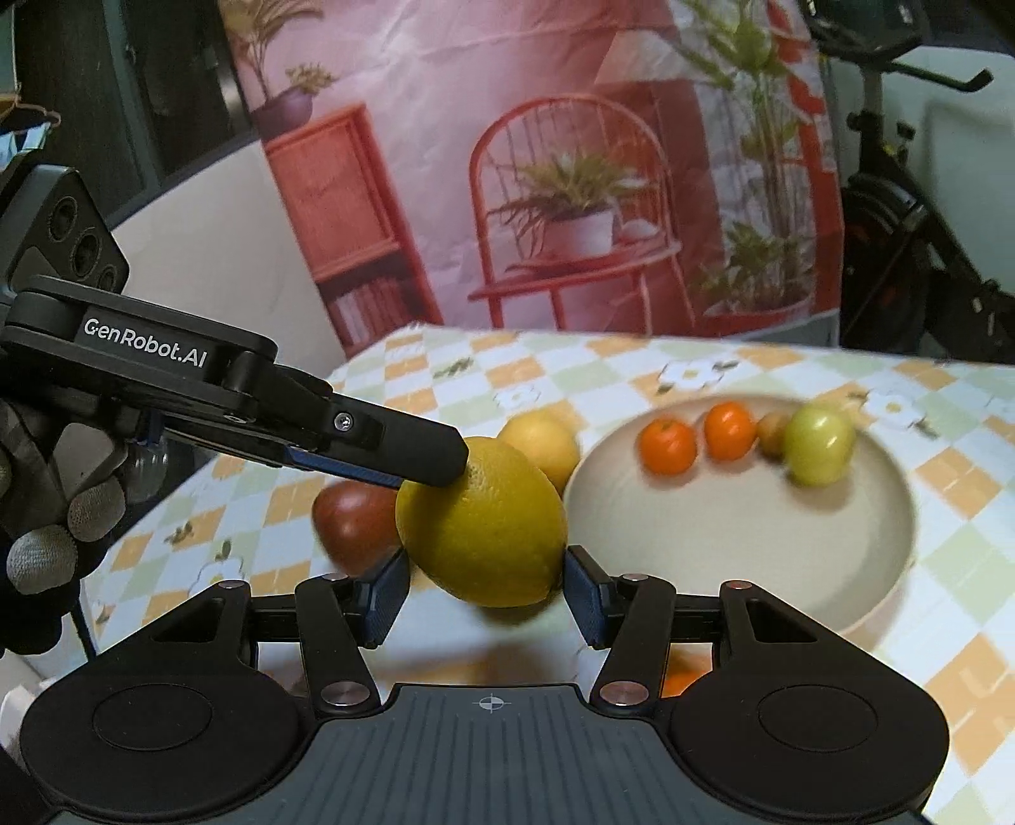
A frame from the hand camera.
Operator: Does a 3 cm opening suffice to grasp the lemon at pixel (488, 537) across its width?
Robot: no
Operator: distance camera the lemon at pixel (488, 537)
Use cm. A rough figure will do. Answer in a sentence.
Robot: The distance from the camera to the lemon at pixel (488, 537) is 13 cm.
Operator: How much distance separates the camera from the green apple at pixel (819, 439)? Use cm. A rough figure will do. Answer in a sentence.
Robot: The green apple at pixel (819, 439) appears at a camera distance of 21 cm.
